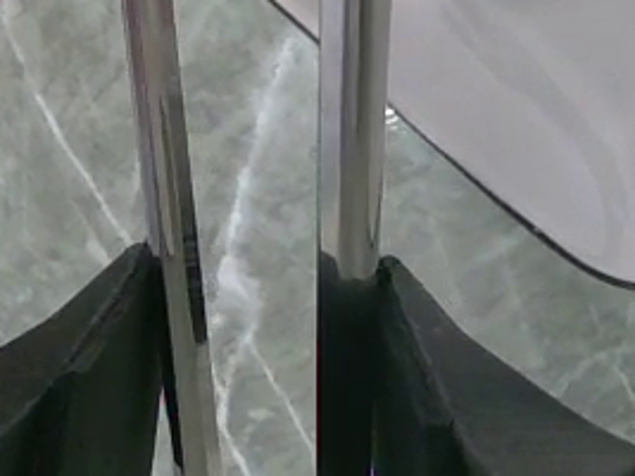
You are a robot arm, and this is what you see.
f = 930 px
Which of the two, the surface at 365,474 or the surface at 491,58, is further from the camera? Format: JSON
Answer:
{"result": "surface at 491,58"}
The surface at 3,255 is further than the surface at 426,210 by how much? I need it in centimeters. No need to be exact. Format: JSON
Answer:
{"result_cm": 7}
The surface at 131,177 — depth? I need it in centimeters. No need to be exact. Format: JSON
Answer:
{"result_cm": 25}
